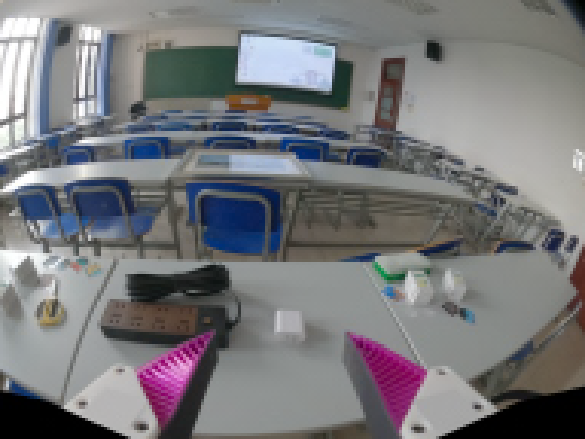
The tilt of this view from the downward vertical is 64°.
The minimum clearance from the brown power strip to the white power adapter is 3.1 inches.
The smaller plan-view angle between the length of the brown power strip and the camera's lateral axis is 10°.
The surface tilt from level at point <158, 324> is 1°.
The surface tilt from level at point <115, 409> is 26°.
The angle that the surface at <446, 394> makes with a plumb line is 62°.
